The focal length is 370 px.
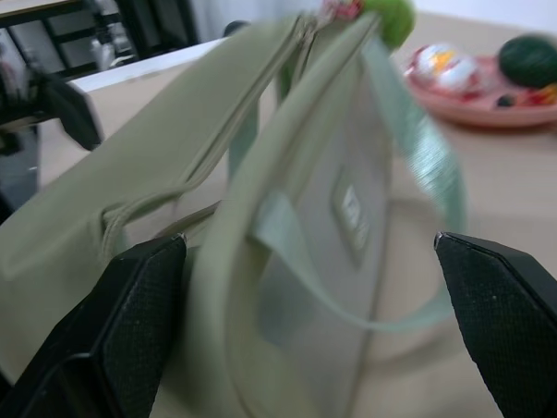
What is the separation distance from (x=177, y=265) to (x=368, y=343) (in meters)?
0.16

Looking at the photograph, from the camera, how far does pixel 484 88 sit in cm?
43.6

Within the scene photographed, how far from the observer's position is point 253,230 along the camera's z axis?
95 mm

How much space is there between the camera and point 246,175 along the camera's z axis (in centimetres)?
10.2

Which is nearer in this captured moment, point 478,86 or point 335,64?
point 335,64

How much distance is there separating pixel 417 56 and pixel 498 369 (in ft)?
1.44

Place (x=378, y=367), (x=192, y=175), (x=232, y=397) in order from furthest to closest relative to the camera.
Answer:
1. (x=378, y=367)
2. (x=192, y=175)
3. (x=232, y=397)

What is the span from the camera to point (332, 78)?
0.448 feet

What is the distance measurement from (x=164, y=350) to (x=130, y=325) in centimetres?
1.6

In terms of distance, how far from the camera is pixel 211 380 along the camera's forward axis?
0.251 feet

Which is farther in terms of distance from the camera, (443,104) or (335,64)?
(443,104)

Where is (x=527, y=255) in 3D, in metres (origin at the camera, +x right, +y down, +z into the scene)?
(0.052, 0.010, 0.077)

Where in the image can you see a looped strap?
(419, 162)

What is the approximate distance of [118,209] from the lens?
10.3 centimetres

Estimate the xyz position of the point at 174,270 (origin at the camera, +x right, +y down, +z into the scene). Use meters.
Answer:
(-0.024, 0.014, 0.084)

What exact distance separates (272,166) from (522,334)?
2.77 inches

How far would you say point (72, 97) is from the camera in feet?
0.75

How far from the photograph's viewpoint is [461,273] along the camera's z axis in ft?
0.30
